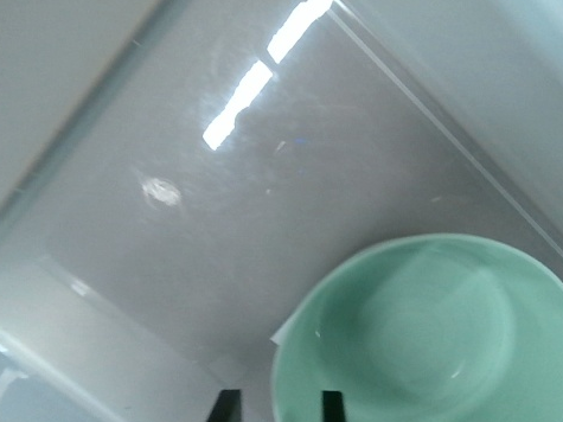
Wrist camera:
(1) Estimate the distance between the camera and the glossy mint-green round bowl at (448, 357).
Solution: about 20.7 cm
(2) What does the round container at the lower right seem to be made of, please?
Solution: It seems to be made of smooth, shiny plastic or glazed ceramic.
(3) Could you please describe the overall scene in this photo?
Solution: The photo looks down at a smooth grey surface with raised edges and a few small marks, and a mint-green round bowl sits at the lower right. Bright light reflects off the surface near the top. Two dark tips, which are likely part of a gripper, show at the bottom edge.
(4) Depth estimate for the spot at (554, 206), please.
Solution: about 18.9 cm
